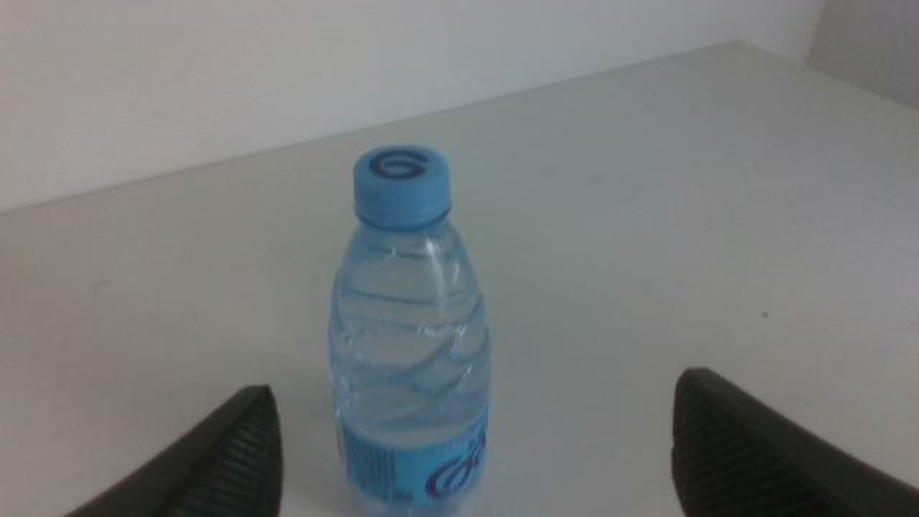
The correct sideways move for the gripper to avoid the cap @ 399,171 is to the right.
For the cap @ 399,171 versus the bottle in the camera frame, the vertical direction is up.
Horizontally, the bottle falls on this side of the gripper in the photo: left
